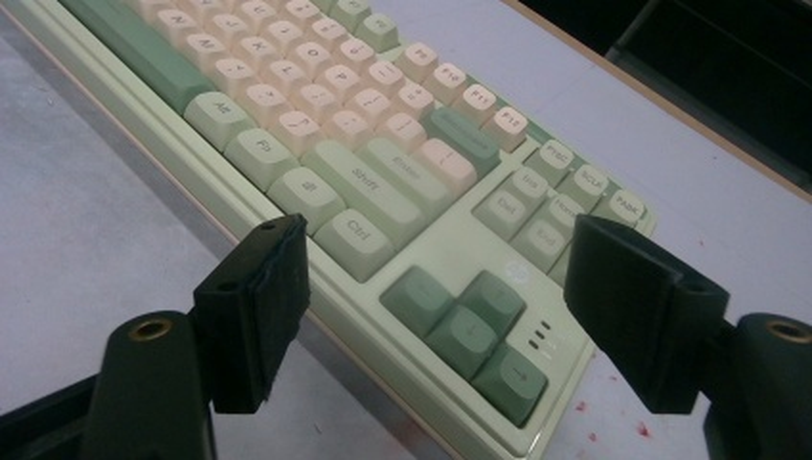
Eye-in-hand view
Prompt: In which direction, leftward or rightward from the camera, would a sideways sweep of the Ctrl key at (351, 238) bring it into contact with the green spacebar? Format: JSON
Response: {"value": "leftward"}

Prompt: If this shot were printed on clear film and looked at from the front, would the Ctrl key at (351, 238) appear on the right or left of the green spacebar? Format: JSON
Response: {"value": "right"}

